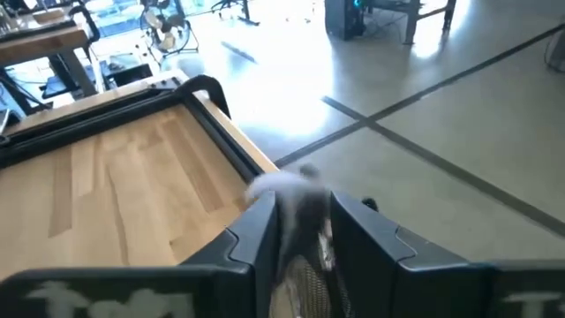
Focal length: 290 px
Operator: Estimate the real-world distance between the spot at <563, 115> and the spot at <30, 282>. Tell me briefly.
Robot: approx 7.7 feet
Operator: Does the spot at <30, 282> or the spot at <272, 155> sit farther from the camera? Tell me briefly.
Robot: Probably the spot at <272, 155>.
Operator: How much distance separates the camera from the spot at <323, 157>? Tell me briefly.
Robot: Roughly 5.4 feet.
Operator: I'd like the distance from the camera to the spot at <98, 259>. Tell me briefly.
Robot: Somewhere near 0.9 feet.
Operator: Is the spot at <516, 26> or is the spot at <71, 49> the farther one from the camera? Tell me briefly.
Robot: The spot at <516, 26>, I'd say.
Operator: Is the spot at <563, 115> at less than 10 feet from the camera? (Y/N)
Robot: Y.
